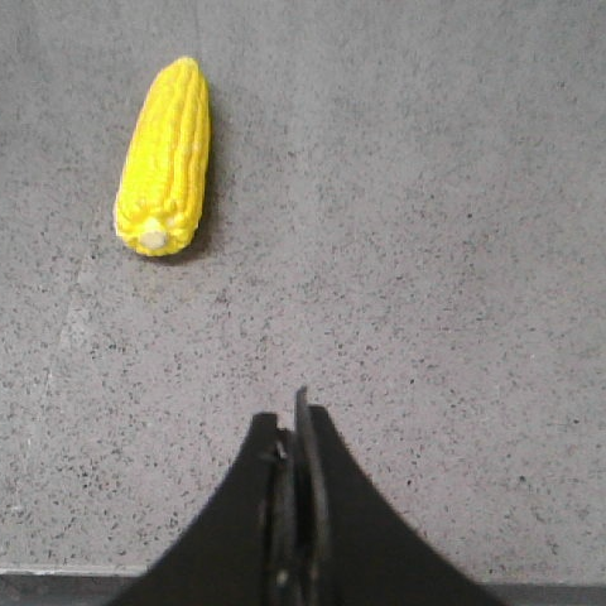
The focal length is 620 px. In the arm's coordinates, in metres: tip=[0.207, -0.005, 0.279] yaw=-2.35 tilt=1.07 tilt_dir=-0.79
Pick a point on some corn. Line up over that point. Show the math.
Corn: pixel (164, 158)
Going straight down, the gripper lands: below the image
Gap right in the image ≈ -0.068 m
Gap up in the image ≈ 0.234 m
Image right, in the arm's axes = (cos(yaw), sin(yaw)) = (cos(-2.35), sin(-2.35)) = (-0.703, -0.711)
Image up, in the arm's axes = (-sin(yaw), cos(yaw)) = (0.711, -0.703)
Move = gap right × image right + gap up × image up = -0.068 × (-0.703, -0.711) + 0.234 × (0.711, -0.703) = (0.214, -0.116) m
Goal = tip + move = (0.207, -0.005) + (0.214, -0.116) = (0.421, -0.121) m
Distance to move = √(0.214² + (-0.116)²) = 0.243 m
Already lined up (within 0.02 m)? 0.243 ≥ 0.02, so no
